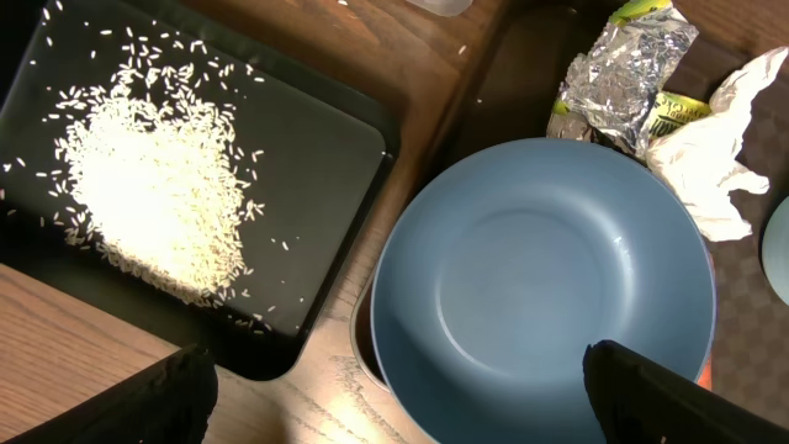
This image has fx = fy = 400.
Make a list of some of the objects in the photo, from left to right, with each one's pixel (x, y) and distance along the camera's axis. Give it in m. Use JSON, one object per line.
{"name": "white rice pile", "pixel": [148, 160], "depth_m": 0.272}
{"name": "black baking tray", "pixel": [331, 148], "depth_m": 0.272}
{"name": "blue plate", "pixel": [492, 287], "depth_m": 0.278}
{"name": "dark brown tray", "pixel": [514, 94], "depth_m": 0.271}
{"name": "crumpled aluminum foil", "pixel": [615, 86], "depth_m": 0.237}
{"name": "yellow green wrapper", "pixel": [670, 111], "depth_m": 0.260}
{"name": "crumpled white paper", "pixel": [697, 160], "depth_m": 0.243}

